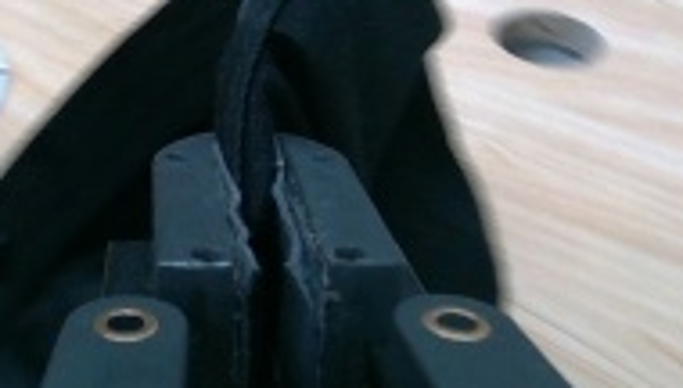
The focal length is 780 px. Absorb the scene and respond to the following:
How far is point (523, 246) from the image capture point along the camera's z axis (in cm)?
30.2

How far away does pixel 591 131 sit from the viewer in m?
0.354

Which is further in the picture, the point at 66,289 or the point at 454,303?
the point at 66,289

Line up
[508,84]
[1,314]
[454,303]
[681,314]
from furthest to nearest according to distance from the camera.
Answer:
1. [508,84]
2. [681,314]
3. [1,314]
4. [454,303]

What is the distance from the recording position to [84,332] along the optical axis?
2.63 inches

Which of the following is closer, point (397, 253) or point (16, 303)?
point (397, 253)

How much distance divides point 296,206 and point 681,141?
296mm

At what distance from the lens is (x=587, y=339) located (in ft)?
0.902

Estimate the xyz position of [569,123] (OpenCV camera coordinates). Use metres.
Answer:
(0.094, -0.030, 0.357)

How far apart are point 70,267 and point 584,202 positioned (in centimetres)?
19.4

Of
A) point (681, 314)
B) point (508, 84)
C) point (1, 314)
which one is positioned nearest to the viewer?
point (1, 314)

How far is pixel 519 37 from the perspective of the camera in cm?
40.7

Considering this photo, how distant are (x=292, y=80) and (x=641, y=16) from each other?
0.349 metres

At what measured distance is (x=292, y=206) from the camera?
0.093 meters

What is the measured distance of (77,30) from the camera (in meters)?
0.393

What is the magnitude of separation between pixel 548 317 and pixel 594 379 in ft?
0.080

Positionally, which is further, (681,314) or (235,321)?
(681,314)

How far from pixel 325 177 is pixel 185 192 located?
0.056 ft

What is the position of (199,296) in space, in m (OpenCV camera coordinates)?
(-0.014, 0.010, 0.078)

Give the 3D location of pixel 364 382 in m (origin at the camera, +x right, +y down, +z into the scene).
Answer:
(0.002, 0.019, 0.081)

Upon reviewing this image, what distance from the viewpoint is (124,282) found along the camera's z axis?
0.283 feet

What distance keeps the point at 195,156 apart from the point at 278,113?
17mm

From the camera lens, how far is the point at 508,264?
29.6 cm
